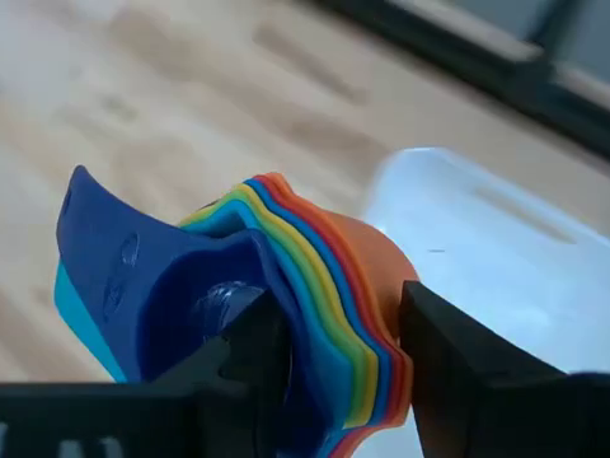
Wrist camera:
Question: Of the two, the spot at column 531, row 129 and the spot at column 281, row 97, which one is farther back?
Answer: the spot at column 281, row 97

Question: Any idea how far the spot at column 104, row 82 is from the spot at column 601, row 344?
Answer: 408 millimetres

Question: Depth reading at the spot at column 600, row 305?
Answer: 244 millimetres

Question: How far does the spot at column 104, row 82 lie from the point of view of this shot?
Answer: 348 millimetres

